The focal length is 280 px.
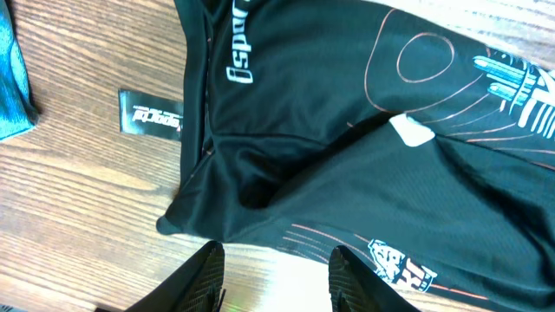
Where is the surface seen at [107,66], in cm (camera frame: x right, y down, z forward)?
(-10.9, -5.7, 17.7)

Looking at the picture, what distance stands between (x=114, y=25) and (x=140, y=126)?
0.065 meters

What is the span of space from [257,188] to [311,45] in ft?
0.325

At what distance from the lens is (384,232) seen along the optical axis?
195 mm

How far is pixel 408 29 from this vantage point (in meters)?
0.142

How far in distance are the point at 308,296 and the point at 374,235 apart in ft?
0.346

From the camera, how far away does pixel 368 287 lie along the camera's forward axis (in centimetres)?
6.4

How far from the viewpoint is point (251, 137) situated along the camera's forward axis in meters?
0.180

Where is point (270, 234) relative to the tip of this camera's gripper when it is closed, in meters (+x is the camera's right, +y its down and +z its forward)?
(-0.006, 0.027, 0.125)

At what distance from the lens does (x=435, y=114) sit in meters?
0.156

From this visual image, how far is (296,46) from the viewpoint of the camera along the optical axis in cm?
15.1

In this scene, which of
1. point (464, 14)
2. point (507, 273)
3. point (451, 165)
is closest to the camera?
point (464, 14)

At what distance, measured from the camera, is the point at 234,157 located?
0.188 meters

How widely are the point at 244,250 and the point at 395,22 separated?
0.200 meters

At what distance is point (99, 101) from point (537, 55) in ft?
0.852

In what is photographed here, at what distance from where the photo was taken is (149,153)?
20.6 centimetres

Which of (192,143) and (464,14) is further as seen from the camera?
(192,143)

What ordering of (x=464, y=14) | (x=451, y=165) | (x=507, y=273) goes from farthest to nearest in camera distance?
(x=507, y=273) → (x=451, y=165) → (x=464, y=14)

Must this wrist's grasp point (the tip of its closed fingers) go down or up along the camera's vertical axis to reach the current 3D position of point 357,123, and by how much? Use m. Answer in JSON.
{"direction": "up", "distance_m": 0.053}

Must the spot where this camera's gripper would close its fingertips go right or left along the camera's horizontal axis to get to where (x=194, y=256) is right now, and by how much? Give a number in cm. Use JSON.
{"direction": "left", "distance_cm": 2.3}

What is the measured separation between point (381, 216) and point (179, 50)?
0.165 m

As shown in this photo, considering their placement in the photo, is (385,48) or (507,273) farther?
(507,273)

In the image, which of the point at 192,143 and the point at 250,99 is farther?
the point at 192,143

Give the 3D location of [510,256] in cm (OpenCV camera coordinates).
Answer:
(15.7, 6.7, 18.9)

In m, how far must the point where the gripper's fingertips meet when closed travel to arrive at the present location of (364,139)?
0.098

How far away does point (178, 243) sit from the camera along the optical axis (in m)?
0.249

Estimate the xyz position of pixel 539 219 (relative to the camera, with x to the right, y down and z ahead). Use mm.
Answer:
(168, 41, 179)
